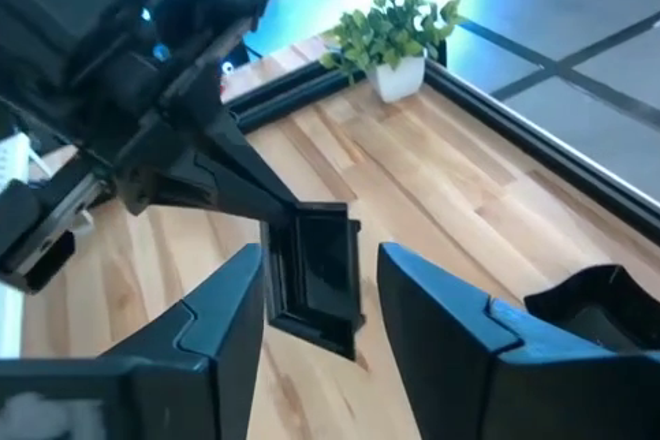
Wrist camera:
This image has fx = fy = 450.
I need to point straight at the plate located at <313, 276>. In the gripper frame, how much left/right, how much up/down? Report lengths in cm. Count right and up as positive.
(0.1, -5.4)

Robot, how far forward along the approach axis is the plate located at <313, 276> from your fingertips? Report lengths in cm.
8.3

